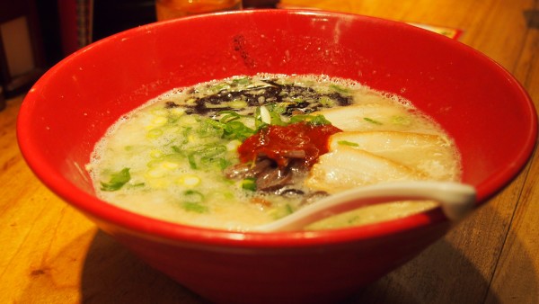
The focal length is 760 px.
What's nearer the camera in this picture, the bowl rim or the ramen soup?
The bowl rim.
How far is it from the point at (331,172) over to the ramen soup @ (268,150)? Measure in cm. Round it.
Roughly 3 centimeters.
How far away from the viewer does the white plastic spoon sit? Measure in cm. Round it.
Roughly 29 centimeters.
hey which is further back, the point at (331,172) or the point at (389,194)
The point at (331,172).
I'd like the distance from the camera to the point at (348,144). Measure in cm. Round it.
Roughly 39 centimeters.
